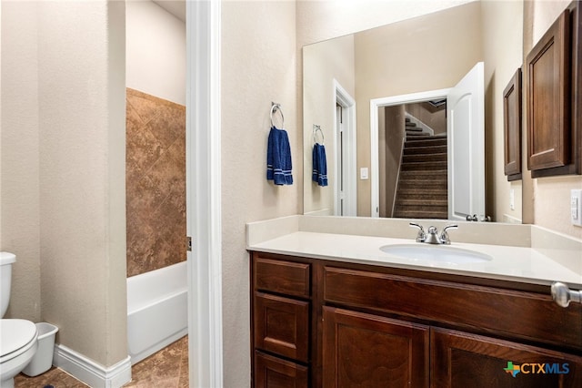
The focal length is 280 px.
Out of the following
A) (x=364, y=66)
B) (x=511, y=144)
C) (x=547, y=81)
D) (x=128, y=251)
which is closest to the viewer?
(x=547, y=81)

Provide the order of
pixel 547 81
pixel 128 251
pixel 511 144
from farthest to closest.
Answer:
pixel 128 251, pixel 511 144, pixel 547 81

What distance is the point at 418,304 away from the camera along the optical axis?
1.07m

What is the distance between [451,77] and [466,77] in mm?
72

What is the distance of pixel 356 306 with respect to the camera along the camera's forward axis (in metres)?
1.18

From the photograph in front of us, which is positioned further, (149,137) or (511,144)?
(149,137)

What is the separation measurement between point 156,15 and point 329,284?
2714 mm

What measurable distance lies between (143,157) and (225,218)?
58.4 inches

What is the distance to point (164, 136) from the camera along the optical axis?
2541 mm

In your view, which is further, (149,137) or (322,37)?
(149,137)

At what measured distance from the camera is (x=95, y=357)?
161cm

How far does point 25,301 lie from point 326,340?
1998 millimetres

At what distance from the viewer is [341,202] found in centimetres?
183

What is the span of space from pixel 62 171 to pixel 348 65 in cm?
191

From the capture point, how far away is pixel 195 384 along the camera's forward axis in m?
1.26

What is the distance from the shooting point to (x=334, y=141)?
1.87 meters

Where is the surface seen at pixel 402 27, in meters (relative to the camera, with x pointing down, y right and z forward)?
(-0.96, 0.64, 1.62)

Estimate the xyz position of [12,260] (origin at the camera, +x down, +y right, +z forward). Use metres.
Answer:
(0.40, -1.66, 1.68)

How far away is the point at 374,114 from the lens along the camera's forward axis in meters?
1.74

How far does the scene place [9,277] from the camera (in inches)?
66.0

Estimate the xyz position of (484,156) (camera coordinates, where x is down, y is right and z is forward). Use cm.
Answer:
(-19, 100, 145)

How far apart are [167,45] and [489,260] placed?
294cm

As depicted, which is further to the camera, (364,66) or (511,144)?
(364,66)
